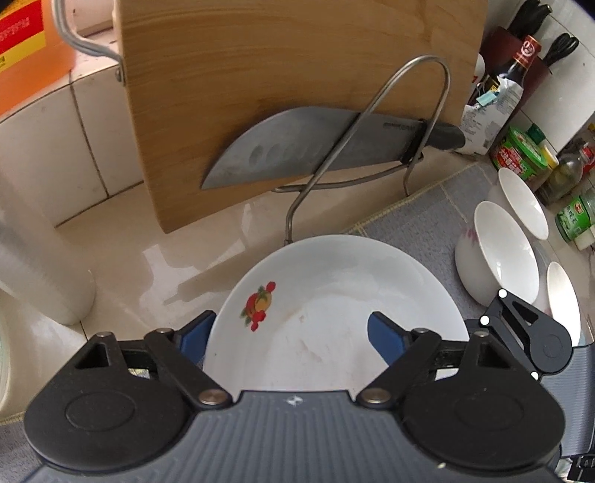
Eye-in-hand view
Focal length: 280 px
Distance (the point at (409, 470), the counter near (148, 267)): 185 millimeters
lens-to-point at (228, 26) distance: 80 millimeters
the knife near (317, 145) distance to camera: 147 millimeters
farther target (the counter near (148, 267), the wooden cutting board near (279, 75)): the counter
the point at (452, 201) camera range: 290 millimeters
